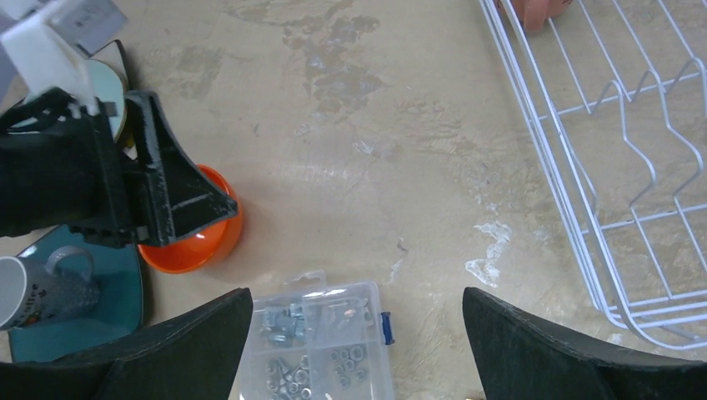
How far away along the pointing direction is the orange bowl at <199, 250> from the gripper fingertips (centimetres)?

16.1 centimetres

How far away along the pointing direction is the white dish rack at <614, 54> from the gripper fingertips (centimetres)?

26.9 centimetres

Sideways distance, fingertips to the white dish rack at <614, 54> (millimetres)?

right by 254 millimetres

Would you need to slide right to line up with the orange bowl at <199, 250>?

no

